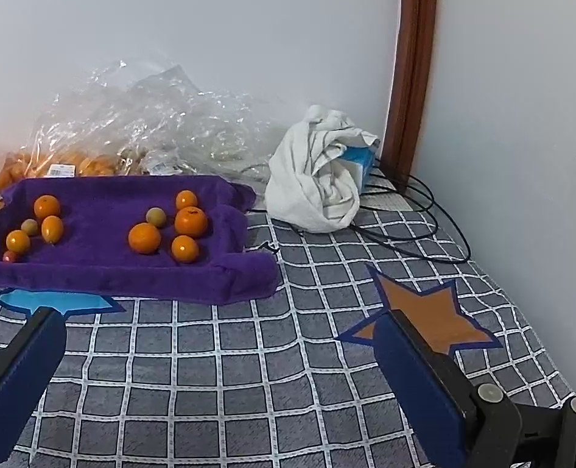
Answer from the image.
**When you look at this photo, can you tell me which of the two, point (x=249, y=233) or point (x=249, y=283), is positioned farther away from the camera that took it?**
point (x=249, y=233)

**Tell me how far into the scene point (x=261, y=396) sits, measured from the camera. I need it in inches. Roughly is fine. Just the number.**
12

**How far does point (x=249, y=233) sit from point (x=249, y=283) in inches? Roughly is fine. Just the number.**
4

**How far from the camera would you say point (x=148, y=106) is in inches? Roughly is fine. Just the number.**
23

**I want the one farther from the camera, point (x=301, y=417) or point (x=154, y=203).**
point (x=154, y=203)

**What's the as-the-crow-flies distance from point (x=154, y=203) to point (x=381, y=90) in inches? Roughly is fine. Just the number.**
19

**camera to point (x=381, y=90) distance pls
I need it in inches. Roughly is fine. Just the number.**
28

